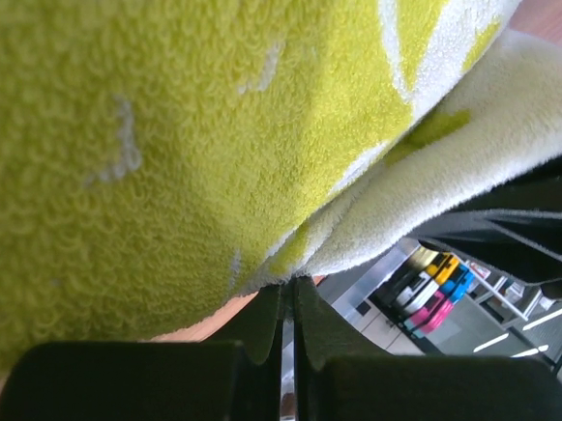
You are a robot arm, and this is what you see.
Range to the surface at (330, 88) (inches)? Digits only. 2.9
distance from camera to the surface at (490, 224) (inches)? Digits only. 5.0
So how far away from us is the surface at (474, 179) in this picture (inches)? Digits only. 4.4
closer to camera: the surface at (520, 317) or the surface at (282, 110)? surface at (282, 110)
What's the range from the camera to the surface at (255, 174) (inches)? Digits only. 3.0
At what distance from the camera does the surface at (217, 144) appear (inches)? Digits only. 2.5
